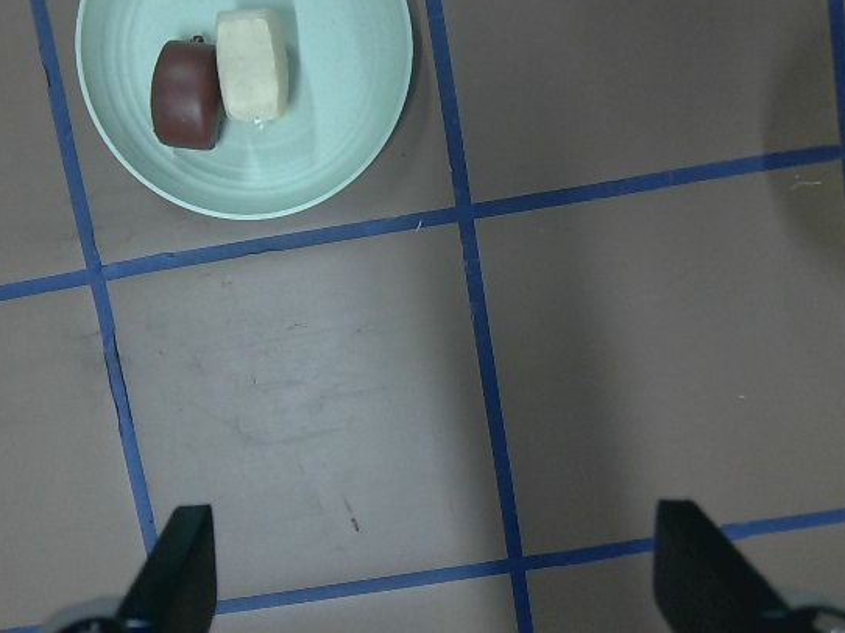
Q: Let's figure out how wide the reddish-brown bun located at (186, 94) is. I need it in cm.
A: About 3.8 cm.
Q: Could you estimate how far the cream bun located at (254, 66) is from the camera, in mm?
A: About 406 mm.
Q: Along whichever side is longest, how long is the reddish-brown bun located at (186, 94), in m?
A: About 0.062 m.
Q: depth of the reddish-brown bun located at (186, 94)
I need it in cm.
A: About 41.2 cm.
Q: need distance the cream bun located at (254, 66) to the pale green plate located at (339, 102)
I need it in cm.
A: About 6.3 cm.
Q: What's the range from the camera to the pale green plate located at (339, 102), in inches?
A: About 17.7 in.
